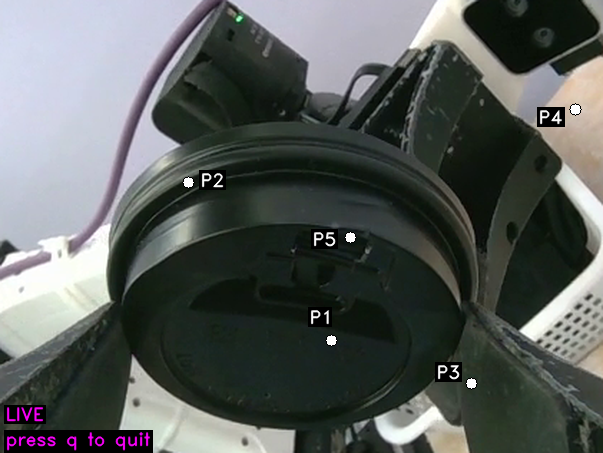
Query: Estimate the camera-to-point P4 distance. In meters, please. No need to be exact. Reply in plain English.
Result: It's about 0.71 m away.
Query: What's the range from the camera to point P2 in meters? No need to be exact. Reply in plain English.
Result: Approximately 0.13 m.
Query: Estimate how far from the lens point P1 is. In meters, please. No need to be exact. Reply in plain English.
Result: About 0.14 m from the camera.
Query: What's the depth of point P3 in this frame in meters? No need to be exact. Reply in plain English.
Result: Its depth is about 0.13 m.
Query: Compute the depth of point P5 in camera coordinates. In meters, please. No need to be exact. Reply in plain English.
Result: I'd say 0.12 m.
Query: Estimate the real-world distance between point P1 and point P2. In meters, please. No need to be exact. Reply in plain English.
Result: roughly 0.05 m
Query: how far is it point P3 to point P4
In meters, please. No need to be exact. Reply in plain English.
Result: roughly 0.66 m
